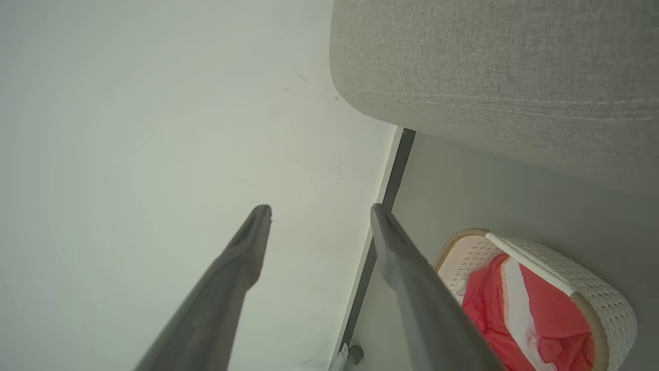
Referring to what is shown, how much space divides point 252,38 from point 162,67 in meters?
0.195

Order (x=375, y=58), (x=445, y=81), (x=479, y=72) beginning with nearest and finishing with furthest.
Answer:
1. (x=479, y=72)
2. (x=445, y=81)
3. (x=375, y=58)

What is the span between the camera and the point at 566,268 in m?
0.313

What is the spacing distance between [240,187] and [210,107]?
8.13 inches

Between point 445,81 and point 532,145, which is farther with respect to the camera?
point 445,81

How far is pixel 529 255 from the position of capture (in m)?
0.307

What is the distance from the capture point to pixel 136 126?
54.0 cm

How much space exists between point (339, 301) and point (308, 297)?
142mm

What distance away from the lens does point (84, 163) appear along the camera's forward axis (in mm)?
536

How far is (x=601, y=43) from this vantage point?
0.326 feet

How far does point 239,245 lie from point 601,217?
0.507m

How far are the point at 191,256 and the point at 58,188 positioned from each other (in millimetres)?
337

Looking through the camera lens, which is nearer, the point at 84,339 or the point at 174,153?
the point at 174,153

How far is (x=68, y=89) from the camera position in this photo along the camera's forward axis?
0.472 m

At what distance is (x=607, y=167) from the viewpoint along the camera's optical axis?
13.7 centimetres

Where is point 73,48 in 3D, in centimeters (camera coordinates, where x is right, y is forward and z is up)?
(-48.4, 44.7, 29.8)

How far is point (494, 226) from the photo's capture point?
0.520 meters

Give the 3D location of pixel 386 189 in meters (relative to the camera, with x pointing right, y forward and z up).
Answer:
(0.185, 0.817, 0.053)

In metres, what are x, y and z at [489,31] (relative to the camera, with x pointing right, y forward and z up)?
(0.093, 0.142, 0.101)

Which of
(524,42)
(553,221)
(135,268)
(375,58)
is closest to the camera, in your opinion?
(524,42)

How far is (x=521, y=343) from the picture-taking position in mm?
378

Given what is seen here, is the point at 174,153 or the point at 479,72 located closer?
the point at 479,72

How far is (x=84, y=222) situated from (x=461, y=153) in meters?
0.928
